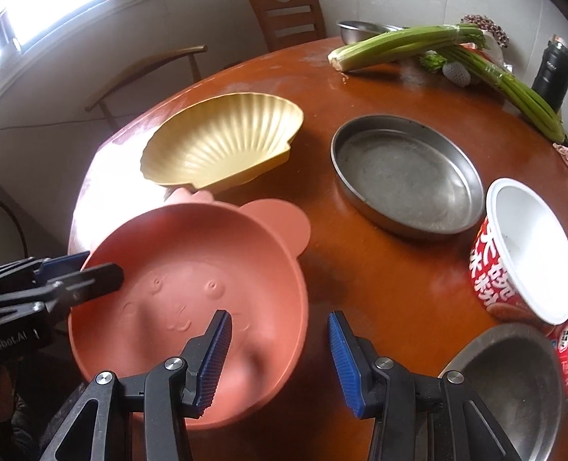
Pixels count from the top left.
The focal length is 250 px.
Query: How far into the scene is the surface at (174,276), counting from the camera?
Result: Approximately 14.3 centimeters
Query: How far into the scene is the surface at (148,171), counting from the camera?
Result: Approximately 18.3 centimeters
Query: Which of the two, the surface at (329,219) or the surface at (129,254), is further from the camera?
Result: The surface at (329,219)
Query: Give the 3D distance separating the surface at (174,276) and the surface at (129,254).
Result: Approximately 3.4 centimeters
